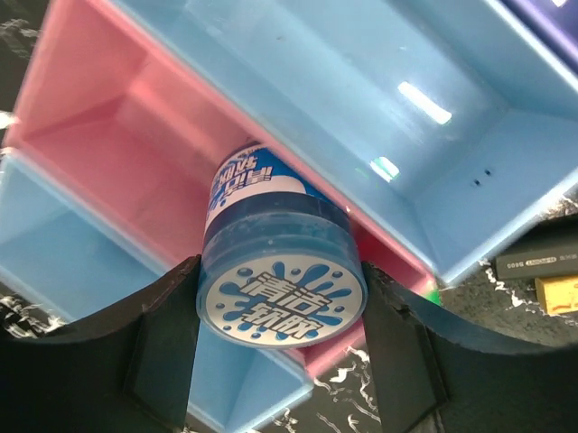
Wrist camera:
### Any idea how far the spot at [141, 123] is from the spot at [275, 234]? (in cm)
Somewhere around 12.2 centimeters.

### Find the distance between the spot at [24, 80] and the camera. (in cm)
20.9 centimeters or so.

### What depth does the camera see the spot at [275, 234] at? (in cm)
11.5 centimeters.

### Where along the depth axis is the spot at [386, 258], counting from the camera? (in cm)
About 16.4 centimeters.

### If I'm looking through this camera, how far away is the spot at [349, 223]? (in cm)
14.0 centimeters or so.

